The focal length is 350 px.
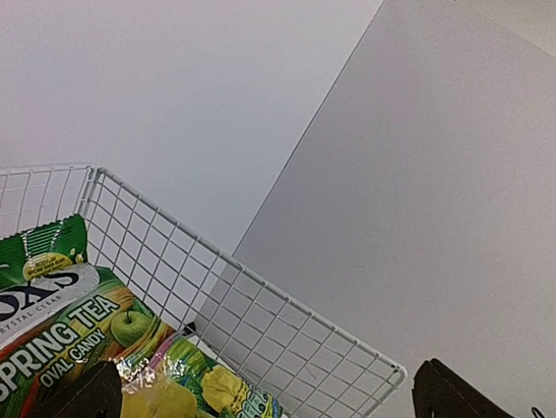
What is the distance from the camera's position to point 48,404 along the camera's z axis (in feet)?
0.202

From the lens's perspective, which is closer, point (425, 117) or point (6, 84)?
point (6, 84)

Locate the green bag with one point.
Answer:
[64, 356]

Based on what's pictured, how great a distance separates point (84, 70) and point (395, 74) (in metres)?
0.576

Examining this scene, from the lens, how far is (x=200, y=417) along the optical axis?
13.1 cm

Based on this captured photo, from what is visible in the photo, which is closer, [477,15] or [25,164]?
[25,164]

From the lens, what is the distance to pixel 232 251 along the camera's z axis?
30.76 inches

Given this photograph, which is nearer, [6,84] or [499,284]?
[6,84]

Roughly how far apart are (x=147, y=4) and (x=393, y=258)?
0.591 m

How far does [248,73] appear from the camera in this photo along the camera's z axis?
0.464 m

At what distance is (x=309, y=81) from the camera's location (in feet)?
2.008

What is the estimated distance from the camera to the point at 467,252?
0.590m

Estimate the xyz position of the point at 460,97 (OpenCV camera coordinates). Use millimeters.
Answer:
(357, -216, 587)

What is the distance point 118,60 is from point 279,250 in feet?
1.771

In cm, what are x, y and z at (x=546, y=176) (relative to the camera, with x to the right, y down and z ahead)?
(51.0, -6.1, 52.0)

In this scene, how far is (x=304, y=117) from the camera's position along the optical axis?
68.0cm

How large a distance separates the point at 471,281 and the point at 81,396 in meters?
0.672

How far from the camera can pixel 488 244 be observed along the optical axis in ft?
1.878
